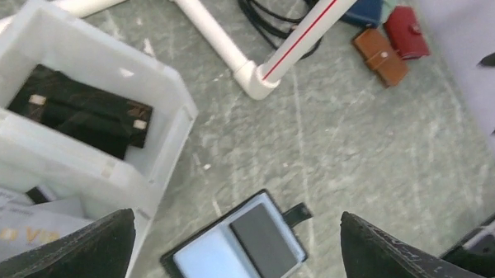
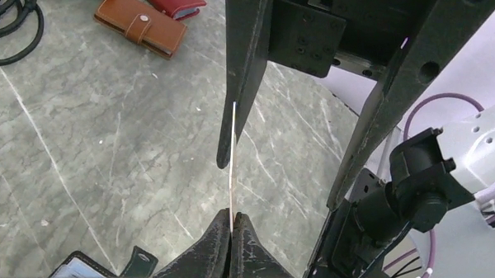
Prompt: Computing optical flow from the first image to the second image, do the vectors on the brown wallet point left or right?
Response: left

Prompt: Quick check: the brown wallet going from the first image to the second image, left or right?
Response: left

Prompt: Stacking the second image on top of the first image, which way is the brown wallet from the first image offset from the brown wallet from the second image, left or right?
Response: right

